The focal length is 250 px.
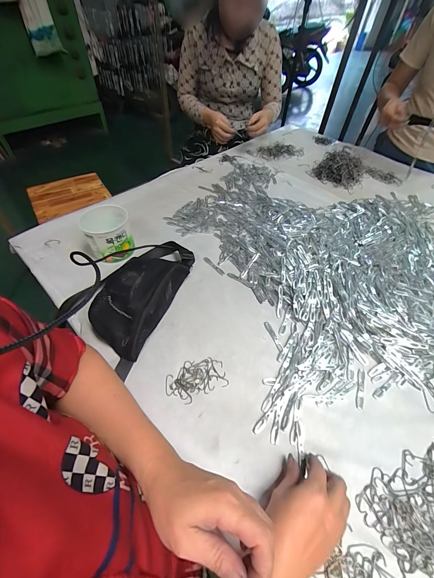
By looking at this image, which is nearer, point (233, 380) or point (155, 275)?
point (233, 380)

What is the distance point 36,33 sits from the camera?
73.52 inches

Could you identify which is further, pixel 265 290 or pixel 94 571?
pixel 265 290

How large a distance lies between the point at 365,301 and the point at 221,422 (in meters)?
0.36

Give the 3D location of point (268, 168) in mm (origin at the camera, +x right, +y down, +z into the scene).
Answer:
(184, -431, 908)

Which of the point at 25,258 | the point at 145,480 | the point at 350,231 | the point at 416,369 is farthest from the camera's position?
the point at 350,231

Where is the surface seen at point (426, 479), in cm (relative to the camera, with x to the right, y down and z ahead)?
(28.5, 25.8, 34.6)

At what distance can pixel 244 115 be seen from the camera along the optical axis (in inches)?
43.97

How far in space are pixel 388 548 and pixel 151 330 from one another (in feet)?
1.40

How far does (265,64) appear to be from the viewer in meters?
0.98

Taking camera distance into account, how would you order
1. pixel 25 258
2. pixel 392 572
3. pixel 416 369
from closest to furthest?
pixel 392 572
pixel 416 369
pixel 25 258

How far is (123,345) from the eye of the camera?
44.5 cm

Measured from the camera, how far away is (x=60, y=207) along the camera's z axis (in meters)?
1.00

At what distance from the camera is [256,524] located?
19.6 centimetres

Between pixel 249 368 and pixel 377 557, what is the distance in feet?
0.85

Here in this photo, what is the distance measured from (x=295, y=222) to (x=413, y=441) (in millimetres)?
508

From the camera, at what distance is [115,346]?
44.5cm

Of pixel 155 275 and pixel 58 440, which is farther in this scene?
pixel 155 275

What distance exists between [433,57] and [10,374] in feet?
4.47

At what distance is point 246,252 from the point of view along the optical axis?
0.60m

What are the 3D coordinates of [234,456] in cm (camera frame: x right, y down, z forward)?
(2.5, 23.6, 36.0)

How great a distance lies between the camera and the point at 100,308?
0.45 meters

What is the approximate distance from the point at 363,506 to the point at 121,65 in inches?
67.36
